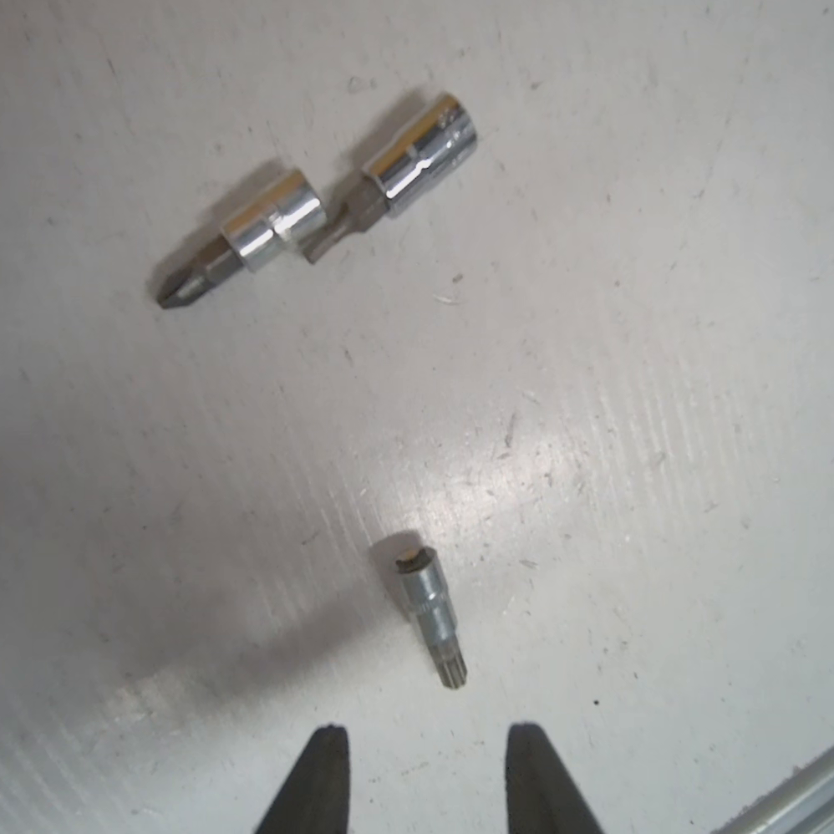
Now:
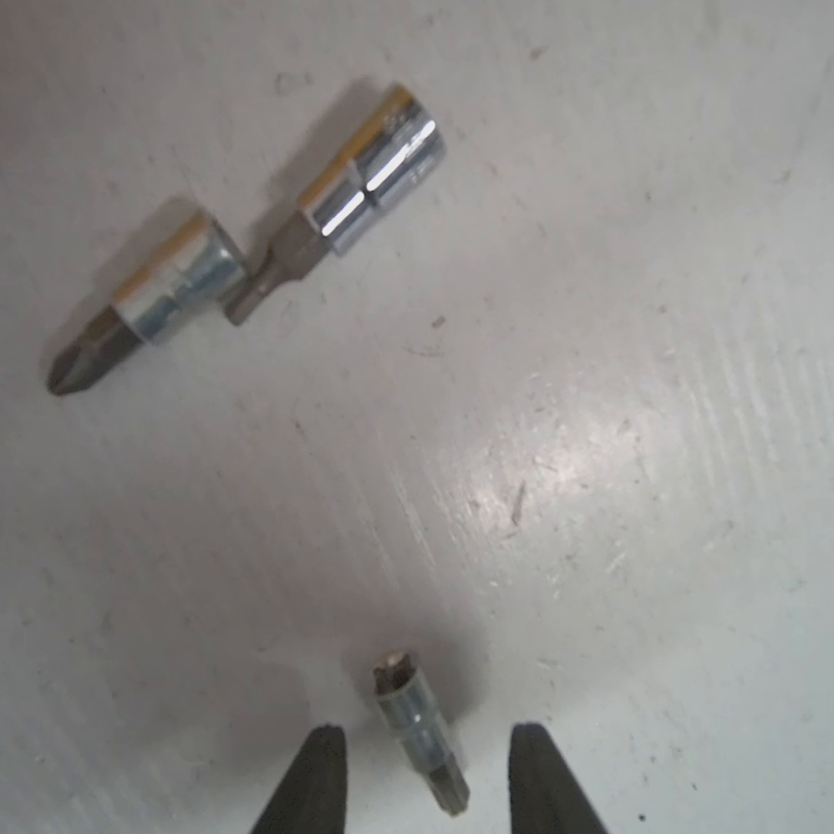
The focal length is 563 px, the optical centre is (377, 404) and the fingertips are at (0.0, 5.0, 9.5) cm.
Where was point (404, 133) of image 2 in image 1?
[452, 127]
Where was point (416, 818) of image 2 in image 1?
[420, 700]
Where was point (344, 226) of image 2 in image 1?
[403, 192]
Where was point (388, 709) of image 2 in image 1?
[408, 586]
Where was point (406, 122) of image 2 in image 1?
[454, 120]
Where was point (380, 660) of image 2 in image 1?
[401, 554]
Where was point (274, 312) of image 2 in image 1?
[335, 258]
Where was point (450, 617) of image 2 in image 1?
[455, 521]
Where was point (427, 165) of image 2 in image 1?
[464, 153]
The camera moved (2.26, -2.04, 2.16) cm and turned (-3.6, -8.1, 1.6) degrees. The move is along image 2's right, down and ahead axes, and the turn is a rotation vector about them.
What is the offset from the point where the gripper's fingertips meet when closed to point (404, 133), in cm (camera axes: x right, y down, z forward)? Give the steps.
Same point in image 1: (452, 127)
Lens distortion: small
Without the rotation = (452, 127) rotated by (3.6, 8.1, -1.6) degrees = (530, 69)
Parallax in x = 530 - 404 = 126 px
Pixels from centre = 530 - 377 = 153 px
Depth = (focal length * move right - pixels from centre * move ahead) / parallax = (563 * 2.26 - 153 * 2.16) / 126 = (1272.38 - 330.48) / 126 = 941.9 / 126 = 7.5 cm
Right of the camera ≈ 0.3 cm
Down from the camera ≈ -3.4 cm
From the fingertips = (right, down, depth) - fingertips = (0.3, -3.4, 7.5) - (0.0, 5.0, 9.5) = (0.3, -8.4, -2.0) cm
Is that point where the fingertips would close? no
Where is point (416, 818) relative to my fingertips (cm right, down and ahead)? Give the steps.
Same point in image 1: (420, 700)
Lens distortion: small
Without the rotation = (420, 700) rotated by (3.6, 8.1, -1.6) degrees = (507, 660)
Parallax in y = 660 - 818 = -158 px
Pixels from centre = 660 - 404 = 256 px
Depth = (focal length * move down - pixels from centre * move ahead) / parallax = (563 * (-2.04) - 256 * 2.16) / (-158) = (-1148.52 - 552.96) / (-158) = -1701.48 / (-158) = 10.8 cm
Right of the camera ≈ 0.7 cm
Down from the camera ≈ 7.4 cm
From the fingertips = (right, down, depth) - fingertips = (0.7, 7.4, 10.8) - (0.0, 5.0, 9.5) = (0.7, 2.4, 1.3) cm
Is that point where the fingertips would close? no
